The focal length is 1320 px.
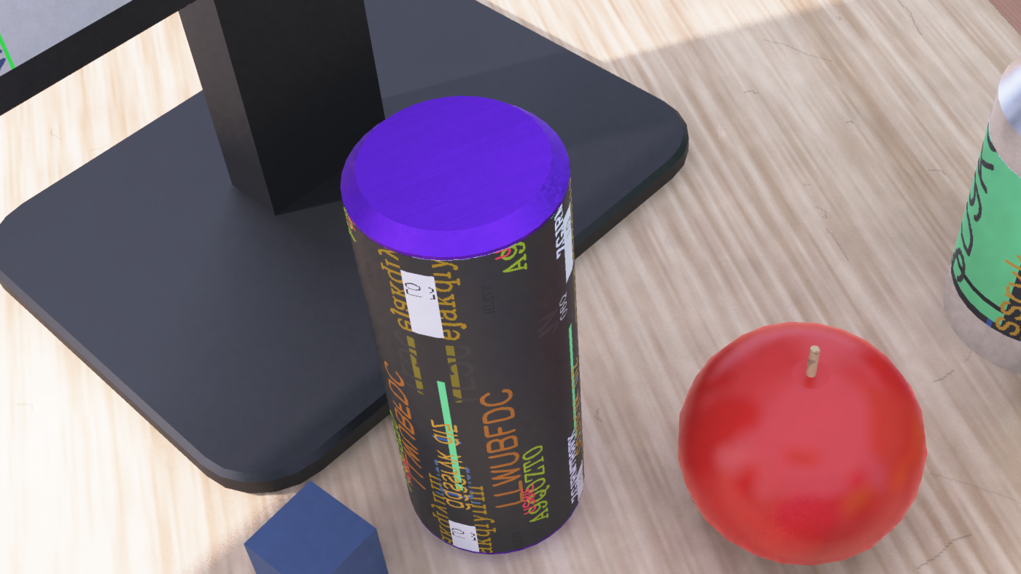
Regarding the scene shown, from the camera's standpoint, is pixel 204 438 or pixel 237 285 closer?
pixel 204 438

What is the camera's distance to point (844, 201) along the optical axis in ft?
1.541

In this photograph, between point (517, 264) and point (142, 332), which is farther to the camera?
point (142, 332)

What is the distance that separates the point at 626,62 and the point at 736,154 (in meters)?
0.068

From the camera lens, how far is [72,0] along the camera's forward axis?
35.2cm

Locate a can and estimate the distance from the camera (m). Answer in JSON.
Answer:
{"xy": [473, 314], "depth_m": 0.300}

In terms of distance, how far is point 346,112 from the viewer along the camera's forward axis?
0.470 m

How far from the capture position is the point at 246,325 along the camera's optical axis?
43.7 cm

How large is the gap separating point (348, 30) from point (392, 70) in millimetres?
70

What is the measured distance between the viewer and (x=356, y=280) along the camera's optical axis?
1.466 feet

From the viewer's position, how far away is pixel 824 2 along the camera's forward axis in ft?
1.794

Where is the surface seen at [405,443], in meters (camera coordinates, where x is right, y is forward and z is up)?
(-0.029, 0.357, -0.042)

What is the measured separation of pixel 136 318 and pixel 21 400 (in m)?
0.045

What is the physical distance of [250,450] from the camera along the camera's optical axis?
403 millimetres

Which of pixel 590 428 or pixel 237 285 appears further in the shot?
pixel 237 285

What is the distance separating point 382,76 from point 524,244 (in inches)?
9.65

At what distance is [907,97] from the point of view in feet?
1.655

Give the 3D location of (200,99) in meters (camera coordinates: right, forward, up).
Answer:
(-0.121, 0.516, 0.074)
